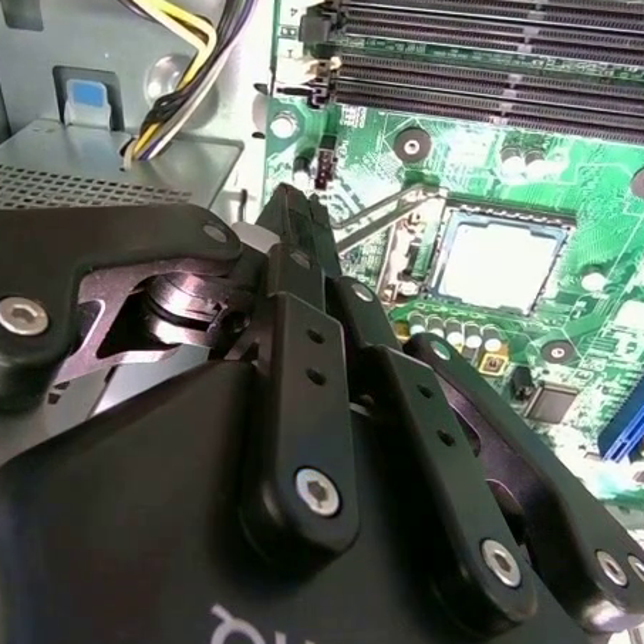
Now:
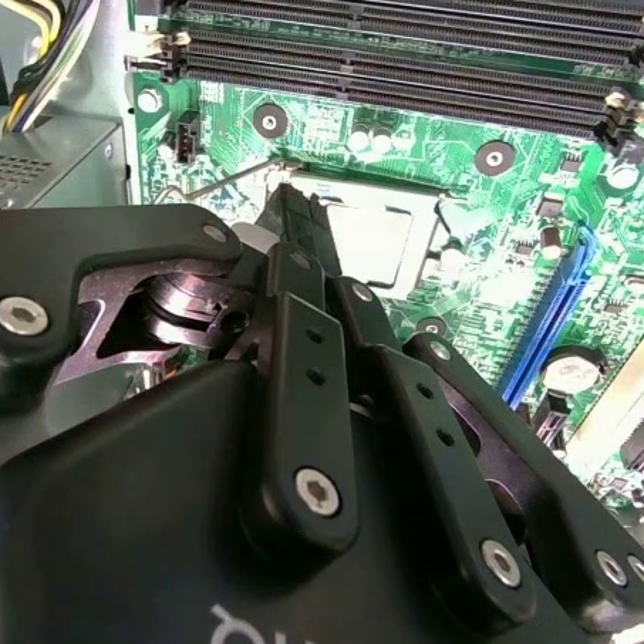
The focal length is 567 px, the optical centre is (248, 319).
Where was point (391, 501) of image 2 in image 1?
on the gripper
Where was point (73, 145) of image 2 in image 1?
[204, 173]
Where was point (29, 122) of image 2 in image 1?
[156, 150]
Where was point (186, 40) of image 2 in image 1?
[337, 65]
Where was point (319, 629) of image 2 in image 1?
on the gripper
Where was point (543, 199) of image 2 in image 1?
out of view
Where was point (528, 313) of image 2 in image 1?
out of view
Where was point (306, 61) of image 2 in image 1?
[464, 85]
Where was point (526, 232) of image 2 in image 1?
out of view
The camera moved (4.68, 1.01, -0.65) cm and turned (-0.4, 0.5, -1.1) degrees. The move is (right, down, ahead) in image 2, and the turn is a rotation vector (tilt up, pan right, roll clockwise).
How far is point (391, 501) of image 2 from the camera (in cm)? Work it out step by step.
In image 1: it moves with the camera, so can't triangulate
Depth ~ 8.4 cm
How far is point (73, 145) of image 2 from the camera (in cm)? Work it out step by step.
In image 1: (204, 173)
Lens distortion: small
Without the rotation = (204, 173) rotated by (0.4, -0.5, 1.1) degrees = (202, 168)
Disparity in x = 202 - 73 = 129 px
Pixels from centre = 202 - 248 = -46 px
Depth = (focal length * move right - pixels from centre * move ahead) / disparity = (567 * 4.68 - (-46) * (-0.65)) / 129 = (2653.56 - 29.9) / 129 = 2623.66 / 129 = 20.3 cm
